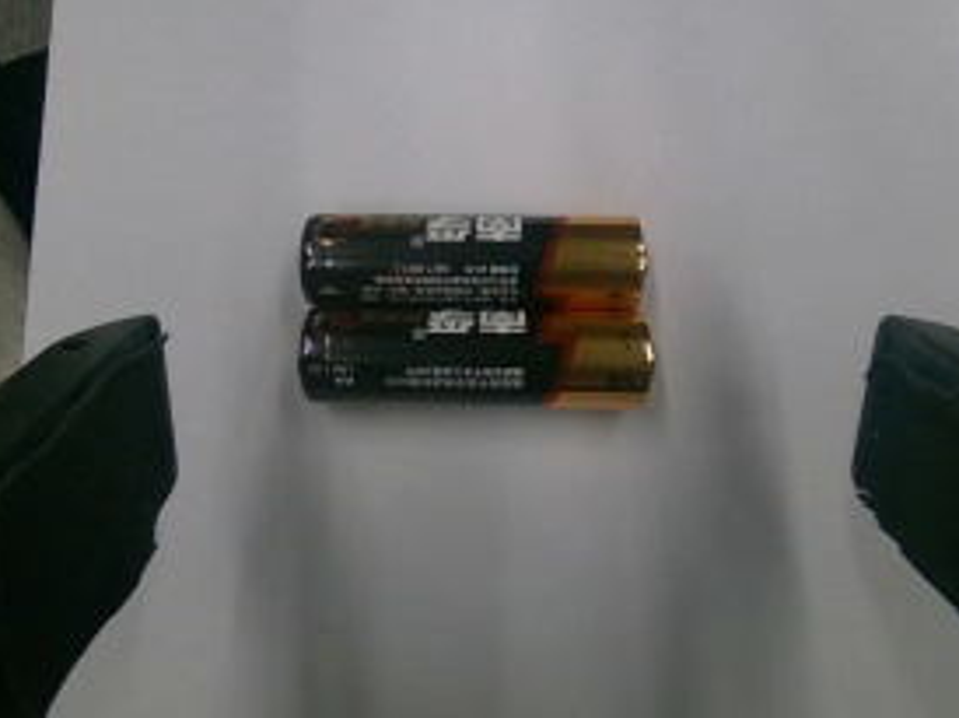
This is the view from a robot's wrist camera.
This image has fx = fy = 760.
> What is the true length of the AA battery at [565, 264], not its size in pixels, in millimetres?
49mm
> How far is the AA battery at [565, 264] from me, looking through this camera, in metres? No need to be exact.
0.11m
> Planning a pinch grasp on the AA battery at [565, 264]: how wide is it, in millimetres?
13mm
